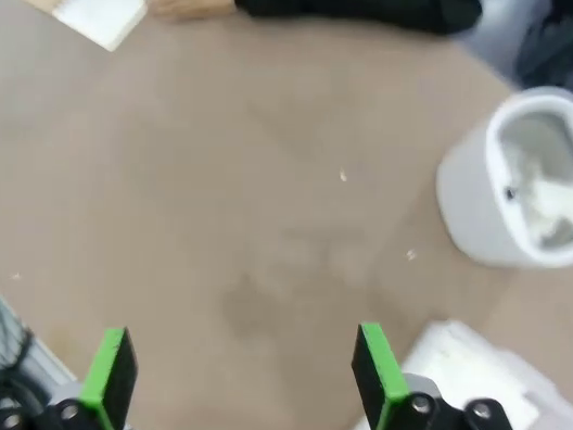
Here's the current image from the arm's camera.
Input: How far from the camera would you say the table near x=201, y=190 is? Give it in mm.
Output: 419 mm
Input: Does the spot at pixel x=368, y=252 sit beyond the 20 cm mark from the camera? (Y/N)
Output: Y
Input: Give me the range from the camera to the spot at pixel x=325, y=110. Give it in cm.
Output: 41.7 cm
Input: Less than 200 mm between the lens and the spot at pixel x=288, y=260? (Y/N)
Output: N
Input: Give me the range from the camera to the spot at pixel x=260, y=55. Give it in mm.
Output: 429 mm
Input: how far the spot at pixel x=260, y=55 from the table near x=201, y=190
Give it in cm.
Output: 16.9 cm
